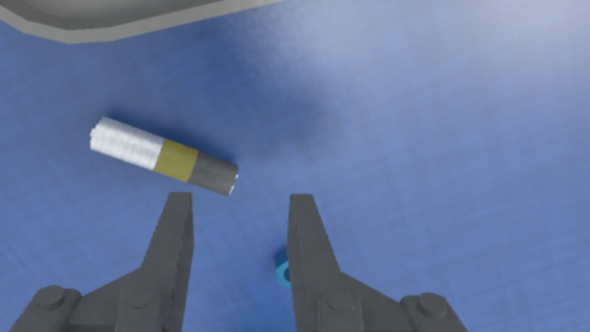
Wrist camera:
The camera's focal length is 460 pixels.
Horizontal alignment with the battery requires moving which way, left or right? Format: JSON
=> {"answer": "left"}
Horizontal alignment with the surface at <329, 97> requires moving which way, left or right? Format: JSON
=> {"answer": "right"}
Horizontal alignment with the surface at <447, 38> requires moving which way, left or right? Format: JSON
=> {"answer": "right"}
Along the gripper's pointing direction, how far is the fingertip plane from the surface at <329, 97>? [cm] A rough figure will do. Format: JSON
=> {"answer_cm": 4}
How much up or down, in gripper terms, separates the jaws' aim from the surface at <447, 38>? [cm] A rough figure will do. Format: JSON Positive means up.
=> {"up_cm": 4}
